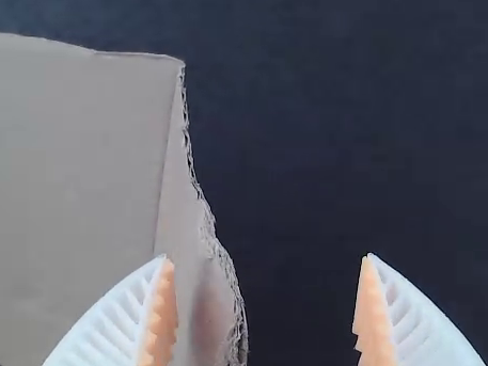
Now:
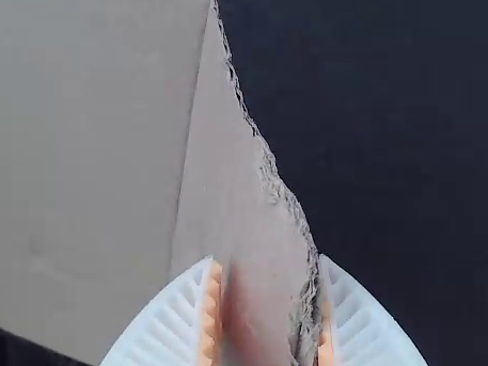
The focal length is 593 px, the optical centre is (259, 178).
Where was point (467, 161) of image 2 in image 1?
[428, 204]
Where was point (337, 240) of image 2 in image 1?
[304, 282]
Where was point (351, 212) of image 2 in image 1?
[317, 255]
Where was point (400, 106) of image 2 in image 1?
[364, 153]
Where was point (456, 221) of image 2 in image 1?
[418, 261]
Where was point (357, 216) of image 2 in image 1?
[322, 258]
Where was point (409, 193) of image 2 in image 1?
[372, 236]
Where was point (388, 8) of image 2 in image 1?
[352, 58]
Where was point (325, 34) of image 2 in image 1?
[291, 86]
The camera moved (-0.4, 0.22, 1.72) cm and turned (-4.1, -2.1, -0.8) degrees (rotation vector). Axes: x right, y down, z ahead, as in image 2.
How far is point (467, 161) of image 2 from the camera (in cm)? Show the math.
Same point in image 1: (428, 204)
Lens distortion: too large to triangulate
Depth ≈ 28.3 cm
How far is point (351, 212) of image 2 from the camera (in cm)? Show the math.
Same point in image 1: (317, 255)
Lens distortion: small
Corrected for the turn = (317, 255) rotated by (4.1, 2.1, 0.8) degrees = (338, 213)
Parallax in x = 338 - 351 = -13 px
Pixels from centre = 338 - 259 = 79 px
Depth = (focal length · move right - pixels from centre · move ahead) / parallax = (593 · (-0.4) - 79 · 1.72) / (-13) = (-237.2 - 135.88) / (-13) = -373.08 / (-13) = 28.7 cm
